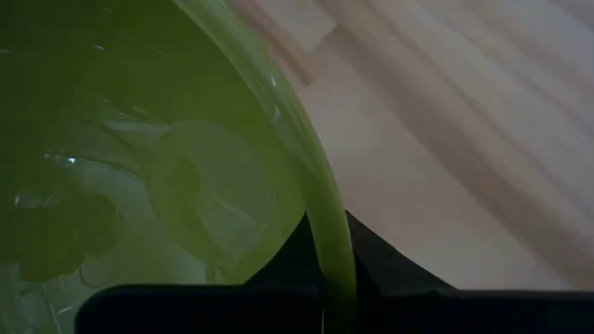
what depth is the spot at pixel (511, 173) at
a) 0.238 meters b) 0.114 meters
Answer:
a) 0.238 meters
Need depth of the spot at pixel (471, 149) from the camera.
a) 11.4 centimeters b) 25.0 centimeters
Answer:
b) 25.0 centimeters
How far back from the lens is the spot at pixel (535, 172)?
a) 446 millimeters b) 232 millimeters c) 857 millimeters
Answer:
b) 232 millimeters
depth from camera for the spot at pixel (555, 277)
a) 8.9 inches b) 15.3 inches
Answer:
a) 8.9 inches
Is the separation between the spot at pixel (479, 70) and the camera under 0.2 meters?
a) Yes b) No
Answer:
b) No
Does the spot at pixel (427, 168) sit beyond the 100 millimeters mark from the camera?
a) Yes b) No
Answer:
a) Yes
